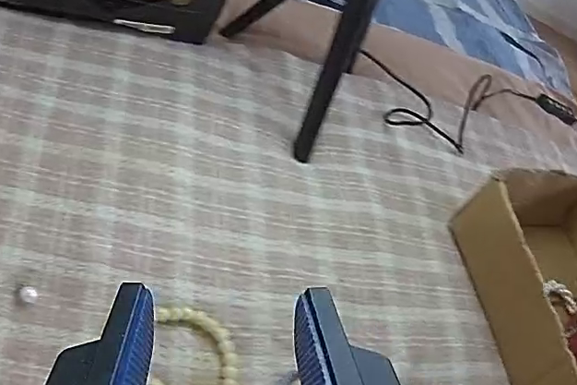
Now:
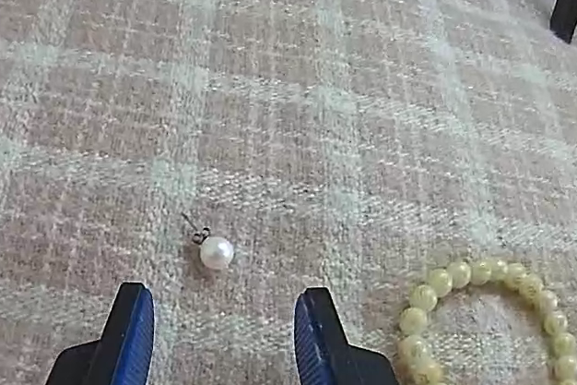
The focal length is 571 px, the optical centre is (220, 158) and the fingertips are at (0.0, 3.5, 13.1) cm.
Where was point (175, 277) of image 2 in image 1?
[10, 306]
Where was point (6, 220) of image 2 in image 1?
out of view
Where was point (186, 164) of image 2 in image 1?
[17, 248]
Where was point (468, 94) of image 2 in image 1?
[195, 207]
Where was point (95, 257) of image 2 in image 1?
out of view
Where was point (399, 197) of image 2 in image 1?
[132, 270]
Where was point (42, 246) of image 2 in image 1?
out of view
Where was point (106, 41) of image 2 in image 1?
out of view
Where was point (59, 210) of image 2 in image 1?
out of view
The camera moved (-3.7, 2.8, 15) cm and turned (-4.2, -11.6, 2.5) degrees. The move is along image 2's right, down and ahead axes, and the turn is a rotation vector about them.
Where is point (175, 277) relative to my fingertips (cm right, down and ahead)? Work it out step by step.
In image 1: (10, 306)
Lens distortion: too large to triangulate
Estimated depth: about 14.1 cm
Right of the camera = (x - centre x) * depth / focal length = (175 - 220) * 14.1 / 571 = -1.1 cm
Down from the camera = (y - centre y) * depth / focal length = (277 - 158) * 14.1 / 571 = 2.9 cm
From the fingertips = (right, down, depth) - fingertips = (-1.1, 2.9, 14.1) - (0.0, 3.5, 13.1) = (-1.1, -0.6, 1.0) cm
Between the fingers? maybe
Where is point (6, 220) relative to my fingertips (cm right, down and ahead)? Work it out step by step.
In image 1: out of view, so can't triangulate
Estimated depth: about 14.1 cm
Right of the camera: about -5.6 cm
Down from the camera: about 1.6 cm
From the fingertips = (right, down, depth) - fingertips = (-5.6, 1.6, 14.1) - (0.0, 3.5, 13.1) = (-5.6, -1.9, 1.0) cm
Between the fingers? no
